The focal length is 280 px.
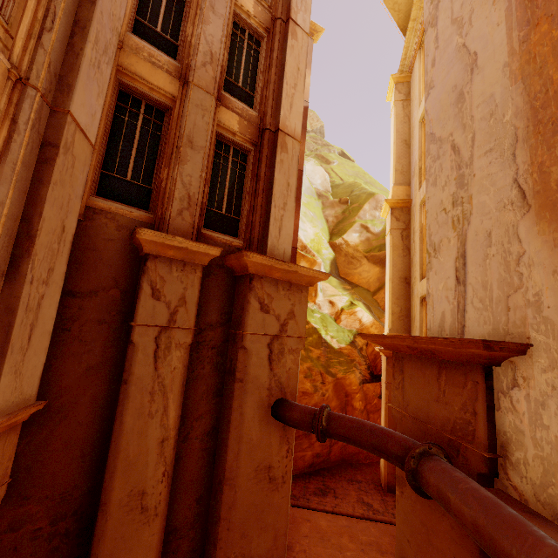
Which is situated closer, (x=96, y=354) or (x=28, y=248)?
(x=28, y=248)

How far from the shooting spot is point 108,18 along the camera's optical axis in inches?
175

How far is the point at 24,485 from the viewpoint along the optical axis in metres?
4.39

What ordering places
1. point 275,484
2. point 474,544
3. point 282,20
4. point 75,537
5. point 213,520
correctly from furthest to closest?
point 282,20
point 275,484
point 213,520
point 75,537
point 474,544

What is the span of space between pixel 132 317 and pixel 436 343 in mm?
5366

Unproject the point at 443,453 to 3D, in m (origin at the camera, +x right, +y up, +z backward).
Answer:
(2.46, -2.62, -4.18)

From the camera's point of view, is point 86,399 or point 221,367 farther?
point 221,367

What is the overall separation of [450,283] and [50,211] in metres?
6.15

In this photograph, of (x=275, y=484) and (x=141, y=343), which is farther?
(x=275, y=484)

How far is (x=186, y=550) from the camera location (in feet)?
18.8

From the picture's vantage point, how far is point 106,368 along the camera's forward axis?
17.0 feet

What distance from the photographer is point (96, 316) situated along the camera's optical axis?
5.17m

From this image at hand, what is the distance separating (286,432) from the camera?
679cm

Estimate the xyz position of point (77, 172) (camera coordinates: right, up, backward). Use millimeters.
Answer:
(-2964, 1569, -4098)

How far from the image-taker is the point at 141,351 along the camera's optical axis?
526 centimetres

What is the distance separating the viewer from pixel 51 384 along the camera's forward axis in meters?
4.70

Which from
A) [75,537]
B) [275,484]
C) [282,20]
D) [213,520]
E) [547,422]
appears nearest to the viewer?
[547,422]

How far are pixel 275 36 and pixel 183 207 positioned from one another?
655cm

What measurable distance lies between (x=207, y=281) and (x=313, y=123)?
40160 mm

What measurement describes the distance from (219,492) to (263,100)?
32.6ft

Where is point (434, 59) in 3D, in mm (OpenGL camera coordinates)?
(3386, 4771, -6070)

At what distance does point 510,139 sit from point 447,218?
145cm

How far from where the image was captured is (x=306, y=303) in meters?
7.59
